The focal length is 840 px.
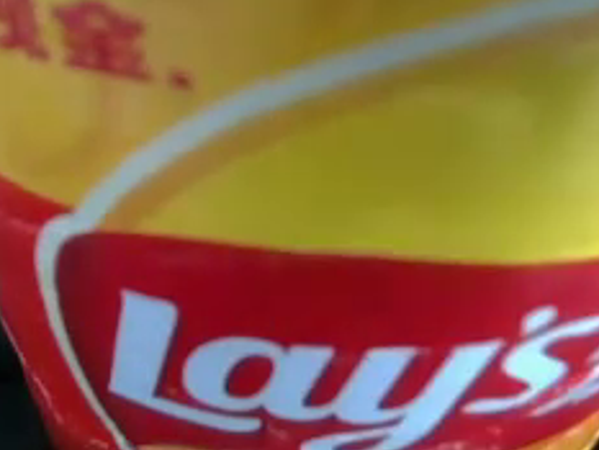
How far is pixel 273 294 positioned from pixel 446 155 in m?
0.014

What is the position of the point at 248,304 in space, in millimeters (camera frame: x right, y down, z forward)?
(-3, 5, 53)

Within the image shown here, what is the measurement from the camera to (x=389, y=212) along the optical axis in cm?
4.7

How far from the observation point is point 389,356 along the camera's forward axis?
5.7 centimetres

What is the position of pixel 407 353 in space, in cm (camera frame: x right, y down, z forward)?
(0.7, 0.8, 5.7)

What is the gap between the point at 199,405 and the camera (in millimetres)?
62

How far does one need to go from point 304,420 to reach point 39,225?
0.079 feet

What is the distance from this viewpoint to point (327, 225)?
1.87 inches

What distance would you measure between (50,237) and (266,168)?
0.016 metres

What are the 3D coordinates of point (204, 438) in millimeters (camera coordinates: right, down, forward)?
(-7, 16, 66)

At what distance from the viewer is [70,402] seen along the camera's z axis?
2.66 inches

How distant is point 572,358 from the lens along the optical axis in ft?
0.196

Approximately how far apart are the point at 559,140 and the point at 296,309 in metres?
0.019

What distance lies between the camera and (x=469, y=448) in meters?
0.067

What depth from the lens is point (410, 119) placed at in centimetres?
4.2

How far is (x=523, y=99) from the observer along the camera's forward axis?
42 mm

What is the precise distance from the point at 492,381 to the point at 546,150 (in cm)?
2.1

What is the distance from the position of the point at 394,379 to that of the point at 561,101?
0.078ft
